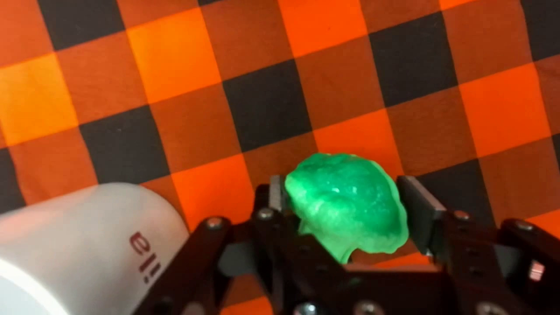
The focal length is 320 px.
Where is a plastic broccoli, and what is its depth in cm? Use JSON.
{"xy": [341, 188], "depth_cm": 13.4}
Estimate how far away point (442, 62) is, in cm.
16.9
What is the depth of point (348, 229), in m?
0.132
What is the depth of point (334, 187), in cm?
13.5
